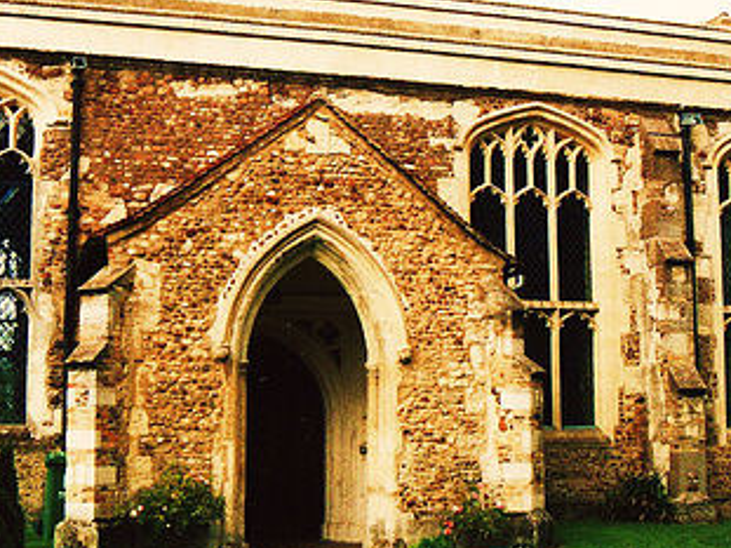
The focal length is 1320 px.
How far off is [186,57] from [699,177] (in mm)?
8552

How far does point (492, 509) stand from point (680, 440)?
175 inches

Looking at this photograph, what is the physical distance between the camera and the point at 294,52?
19.2 meters

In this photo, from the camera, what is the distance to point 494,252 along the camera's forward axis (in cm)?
1739

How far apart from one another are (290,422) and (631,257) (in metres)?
5.93

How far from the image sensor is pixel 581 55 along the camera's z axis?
20.8m

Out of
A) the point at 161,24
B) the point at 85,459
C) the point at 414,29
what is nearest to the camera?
the point at 85,459

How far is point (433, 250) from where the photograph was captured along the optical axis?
56.2 feet

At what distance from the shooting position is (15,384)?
59.2ft

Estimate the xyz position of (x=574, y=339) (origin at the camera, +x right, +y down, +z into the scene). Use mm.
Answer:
(3264, 1022, 20659)

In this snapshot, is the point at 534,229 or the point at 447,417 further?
the point at 534,229

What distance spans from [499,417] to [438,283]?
1.87 meters

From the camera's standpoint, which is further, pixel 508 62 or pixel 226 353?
pixel 508 62

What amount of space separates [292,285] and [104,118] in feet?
11.6

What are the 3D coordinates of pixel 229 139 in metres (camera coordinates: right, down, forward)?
(-1.93, -1.90, 18.75)

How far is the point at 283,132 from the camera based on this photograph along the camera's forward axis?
55.2 ft

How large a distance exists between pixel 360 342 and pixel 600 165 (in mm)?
5094

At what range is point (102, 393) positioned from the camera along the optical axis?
15577mm

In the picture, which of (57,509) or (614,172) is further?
(614,172)

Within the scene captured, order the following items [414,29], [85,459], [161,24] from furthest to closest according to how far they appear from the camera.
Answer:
1. [414,29]
2. [161,24]
3. [85,459]

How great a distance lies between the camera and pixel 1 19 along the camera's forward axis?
18170 mm

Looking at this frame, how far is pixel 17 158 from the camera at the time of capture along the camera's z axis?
18.3 m

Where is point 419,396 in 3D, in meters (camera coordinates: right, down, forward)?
(0.68, 1.53, 16.79)
